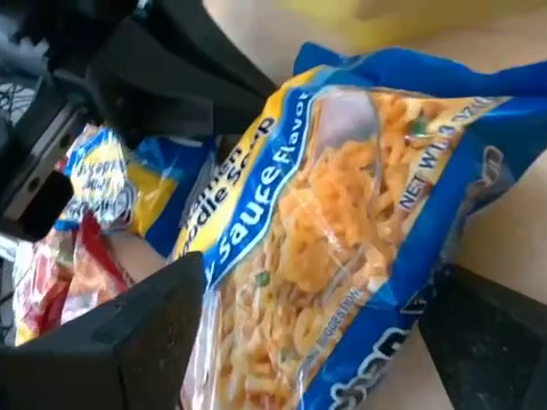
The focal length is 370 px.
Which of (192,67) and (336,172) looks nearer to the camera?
(336,172)

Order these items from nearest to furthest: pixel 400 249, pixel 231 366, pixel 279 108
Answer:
1. pixel 400 249
2. pixel 231 366
3. pixel 279 108

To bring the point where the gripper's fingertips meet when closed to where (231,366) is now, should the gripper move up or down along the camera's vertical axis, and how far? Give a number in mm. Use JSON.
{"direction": "down", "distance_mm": 25}

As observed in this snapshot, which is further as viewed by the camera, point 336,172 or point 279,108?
point 279,108

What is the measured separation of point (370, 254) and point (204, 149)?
0.108 metres

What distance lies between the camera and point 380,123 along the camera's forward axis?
91 millimetres

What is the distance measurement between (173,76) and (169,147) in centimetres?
3.7

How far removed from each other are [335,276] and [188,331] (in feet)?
0.122

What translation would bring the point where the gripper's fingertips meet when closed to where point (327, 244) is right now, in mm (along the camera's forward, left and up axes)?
(-20, -3, 10)

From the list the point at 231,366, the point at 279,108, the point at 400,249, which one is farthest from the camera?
the point at 279,108

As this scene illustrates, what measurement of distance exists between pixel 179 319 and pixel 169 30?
0.401 ft

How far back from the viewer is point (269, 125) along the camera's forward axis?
5.01 inches

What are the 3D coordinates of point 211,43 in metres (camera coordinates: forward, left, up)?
(0.152, 0.026, 0.066)

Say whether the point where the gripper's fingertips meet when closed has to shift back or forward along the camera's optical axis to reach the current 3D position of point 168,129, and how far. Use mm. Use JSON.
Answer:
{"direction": "forward", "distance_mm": 54}

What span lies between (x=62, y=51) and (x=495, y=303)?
0.516 feet

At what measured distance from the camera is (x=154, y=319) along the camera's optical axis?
6.8 cm

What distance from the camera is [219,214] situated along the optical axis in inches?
5.12

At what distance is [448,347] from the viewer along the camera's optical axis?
85 mm

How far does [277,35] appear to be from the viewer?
186mm

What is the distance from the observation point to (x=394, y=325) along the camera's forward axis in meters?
0.078

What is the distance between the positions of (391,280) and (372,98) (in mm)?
47

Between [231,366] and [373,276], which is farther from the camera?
[231,366]

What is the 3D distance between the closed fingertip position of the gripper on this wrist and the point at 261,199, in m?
0.025

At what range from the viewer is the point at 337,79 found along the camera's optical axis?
11.6 cm

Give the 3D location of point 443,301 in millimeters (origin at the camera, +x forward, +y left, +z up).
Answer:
(86, -40, -22)

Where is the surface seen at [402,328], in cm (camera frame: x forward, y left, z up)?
(7.8, -2.8, -2.6)

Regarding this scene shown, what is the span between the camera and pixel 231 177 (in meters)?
0.133
